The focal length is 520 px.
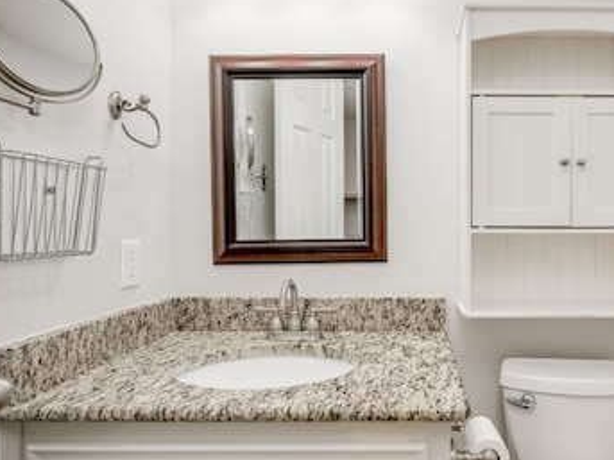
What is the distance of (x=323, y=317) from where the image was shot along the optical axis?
1.58m

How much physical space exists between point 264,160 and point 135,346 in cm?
62

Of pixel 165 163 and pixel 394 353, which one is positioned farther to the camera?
pixel 165 163

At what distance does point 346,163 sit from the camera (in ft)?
5.19

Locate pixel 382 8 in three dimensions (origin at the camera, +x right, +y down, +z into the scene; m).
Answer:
(0.24, -0.68, 1.56)

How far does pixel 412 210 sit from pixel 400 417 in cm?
77

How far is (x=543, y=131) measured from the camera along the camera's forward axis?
1299 mm

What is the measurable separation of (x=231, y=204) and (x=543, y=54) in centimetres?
106

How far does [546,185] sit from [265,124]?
85 cm

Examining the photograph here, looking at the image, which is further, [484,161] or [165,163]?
[165,163]

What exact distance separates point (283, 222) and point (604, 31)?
107 centimetres

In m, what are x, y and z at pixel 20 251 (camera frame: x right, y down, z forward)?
(-0.53, 0.04, 1.12)

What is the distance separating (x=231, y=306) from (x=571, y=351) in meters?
1.06

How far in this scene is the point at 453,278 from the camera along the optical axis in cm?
154

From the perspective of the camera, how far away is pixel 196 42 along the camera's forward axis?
1669 mm

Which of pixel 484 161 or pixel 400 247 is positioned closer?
pixel 484 161

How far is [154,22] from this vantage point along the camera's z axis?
5.24 ft

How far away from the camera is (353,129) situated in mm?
1575

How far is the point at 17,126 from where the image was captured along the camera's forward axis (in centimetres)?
112

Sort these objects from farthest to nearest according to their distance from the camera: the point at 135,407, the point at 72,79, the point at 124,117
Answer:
the point at 124,117 > the point at 72,79 > the point at 135,407

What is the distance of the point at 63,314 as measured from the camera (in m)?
1.26

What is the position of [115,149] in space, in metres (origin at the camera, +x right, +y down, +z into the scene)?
(-0.47, -0.21, 1.44)

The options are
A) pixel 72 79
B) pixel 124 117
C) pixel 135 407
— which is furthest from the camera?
pixel 124 117
